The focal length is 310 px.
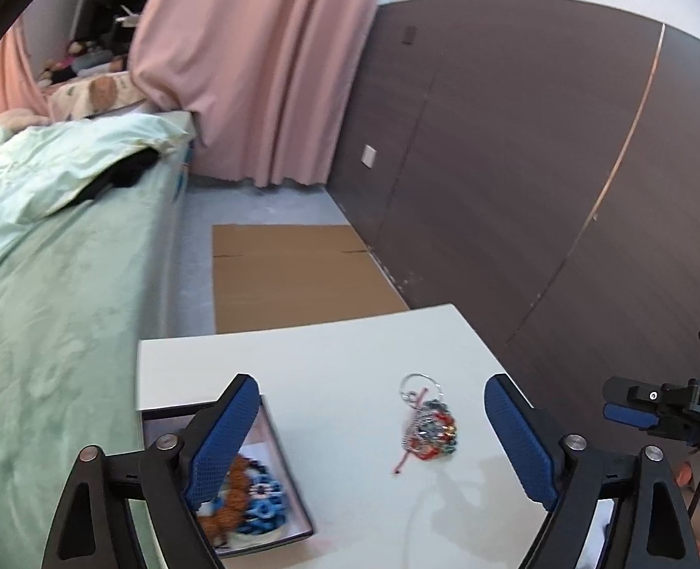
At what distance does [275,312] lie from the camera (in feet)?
3.261

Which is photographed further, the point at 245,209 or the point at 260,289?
the point at 245,209

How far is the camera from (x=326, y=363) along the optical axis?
0.340m

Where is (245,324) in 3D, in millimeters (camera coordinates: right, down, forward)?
(-328, 123, 928)

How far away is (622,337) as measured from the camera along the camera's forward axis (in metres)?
0.460

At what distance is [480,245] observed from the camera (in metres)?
0.837

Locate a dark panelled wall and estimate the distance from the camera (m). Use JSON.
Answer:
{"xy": [519, 166], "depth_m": 0.686}

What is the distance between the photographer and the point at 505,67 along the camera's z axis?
2.146ft

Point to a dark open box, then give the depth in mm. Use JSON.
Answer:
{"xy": [265, 484], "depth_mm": 202}

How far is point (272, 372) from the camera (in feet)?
1.026

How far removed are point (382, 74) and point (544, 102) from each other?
0.894 meters

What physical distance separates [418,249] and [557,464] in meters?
1.073

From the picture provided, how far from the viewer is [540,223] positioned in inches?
25.58

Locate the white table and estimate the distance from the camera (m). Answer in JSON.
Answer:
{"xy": [346, 349], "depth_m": 0.364}

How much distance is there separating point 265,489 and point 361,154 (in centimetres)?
146.9

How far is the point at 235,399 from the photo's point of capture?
0.309 feet

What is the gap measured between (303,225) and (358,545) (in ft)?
4.542

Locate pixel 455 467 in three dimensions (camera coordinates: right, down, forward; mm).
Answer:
(106, 187, 265)

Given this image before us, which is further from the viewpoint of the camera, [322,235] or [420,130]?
[322,235]

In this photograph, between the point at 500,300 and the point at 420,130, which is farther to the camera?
the point at 420,130

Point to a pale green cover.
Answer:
(53, 253)
